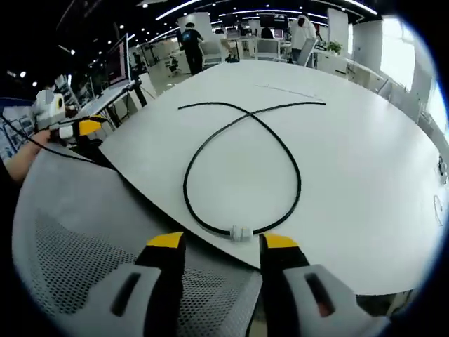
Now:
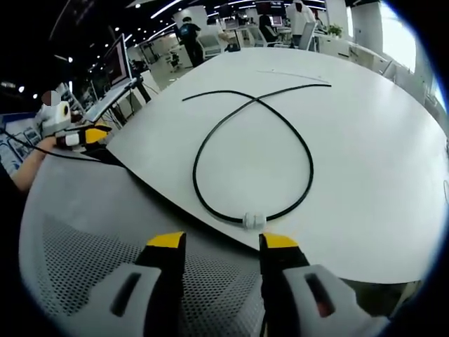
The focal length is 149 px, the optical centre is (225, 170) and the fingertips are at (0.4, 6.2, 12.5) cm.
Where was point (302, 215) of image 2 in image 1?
[289, 229]
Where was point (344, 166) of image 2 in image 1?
[333, 183]
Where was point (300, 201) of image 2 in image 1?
[287, 215]
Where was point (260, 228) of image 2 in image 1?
[247, 241]
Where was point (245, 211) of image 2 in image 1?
[232, 224]
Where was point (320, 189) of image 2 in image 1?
[308, 205]
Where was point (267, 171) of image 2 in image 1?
[256, 186]
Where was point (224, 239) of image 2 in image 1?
[211, 249]
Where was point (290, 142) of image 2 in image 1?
[280, 158]
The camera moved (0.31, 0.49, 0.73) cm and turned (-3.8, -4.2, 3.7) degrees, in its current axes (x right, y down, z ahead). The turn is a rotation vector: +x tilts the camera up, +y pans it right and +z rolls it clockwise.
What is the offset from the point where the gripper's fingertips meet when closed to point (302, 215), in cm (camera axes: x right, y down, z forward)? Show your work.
Match in image 1: (289, 229)
Lens distortion: too large to triangulate
Estimated depth ≈ 19.1 cm
Right of the camera ≈ 11.5 cm
Down from the camera ≈ 6.7 cm
Offset = (right, down, depth) - fingertips = (11.5, 6.7, 19.1) - (0.4, 6.2, 12.5) = (11.1, 0.5, 6.6) cm
Would closing now pinch that exact spot? no
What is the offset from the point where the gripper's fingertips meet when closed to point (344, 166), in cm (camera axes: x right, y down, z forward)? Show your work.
Match in image 1: (333, 183)
Lens distortion: too large to triangulate
Estimated depth ≈ 21.1 cm
Right of the camera ≈ 22.4 cm
Down from the camera ≈ -0.7 cm
Offset = (right, down, depth) - fingertips = (22.4, -0.7, 21.1) - (0.4, 6.2, 12.5) = (22.0, -6.9, 8.6) cm
Would closing now pinch that exact spot? no
